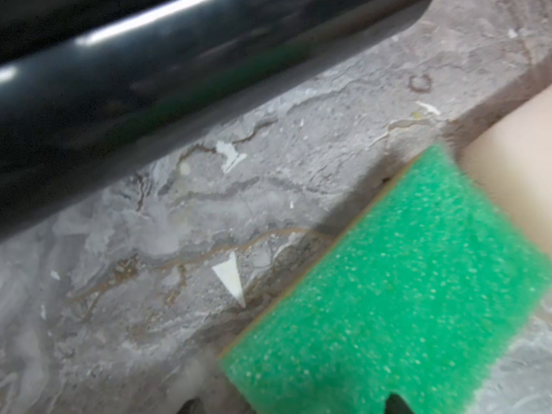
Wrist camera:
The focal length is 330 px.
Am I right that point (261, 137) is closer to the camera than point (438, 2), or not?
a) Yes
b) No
a

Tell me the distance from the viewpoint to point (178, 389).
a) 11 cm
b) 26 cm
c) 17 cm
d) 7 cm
a

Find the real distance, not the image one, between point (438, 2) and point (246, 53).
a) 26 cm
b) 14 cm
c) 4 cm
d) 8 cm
b

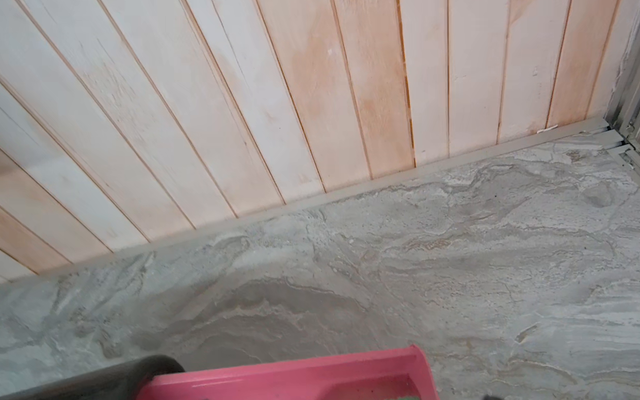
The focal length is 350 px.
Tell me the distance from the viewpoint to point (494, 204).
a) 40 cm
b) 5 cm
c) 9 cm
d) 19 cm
a

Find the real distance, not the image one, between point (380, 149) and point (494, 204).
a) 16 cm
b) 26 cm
a

